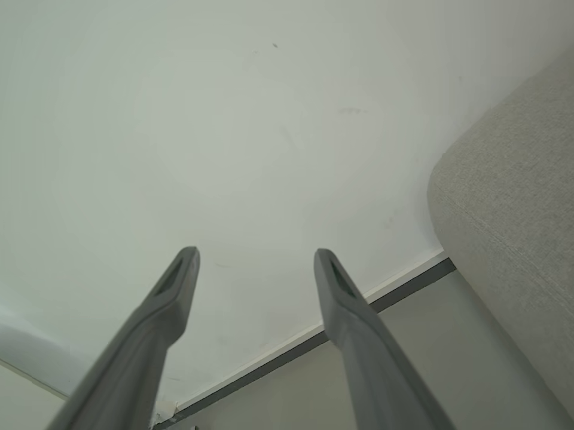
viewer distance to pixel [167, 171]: 58.2 centimetres
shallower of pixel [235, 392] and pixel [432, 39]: pixel [432, 39]
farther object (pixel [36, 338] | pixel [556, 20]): pixel [36, 338]
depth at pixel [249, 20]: 47.5 centimetres
